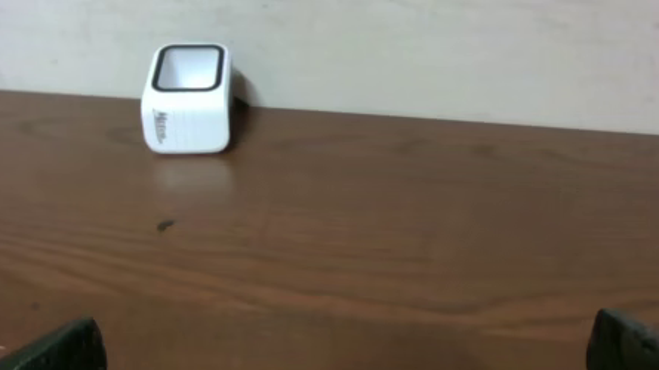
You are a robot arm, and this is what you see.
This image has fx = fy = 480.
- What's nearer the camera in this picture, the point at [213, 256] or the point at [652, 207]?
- The point at [213, 256].
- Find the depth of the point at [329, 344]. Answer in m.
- 0.299 metres.
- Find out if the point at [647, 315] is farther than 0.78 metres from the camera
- Nope.
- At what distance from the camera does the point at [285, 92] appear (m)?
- 0.609 metres.
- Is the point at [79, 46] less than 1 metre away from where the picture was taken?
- Yep.
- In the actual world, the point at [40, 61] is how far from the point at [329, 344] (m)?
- 0.569 metres.
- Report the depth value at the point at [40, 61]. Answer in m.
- 0.633 metres.
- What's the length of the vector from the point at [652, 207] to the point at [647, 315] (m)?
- 0.154 metres.
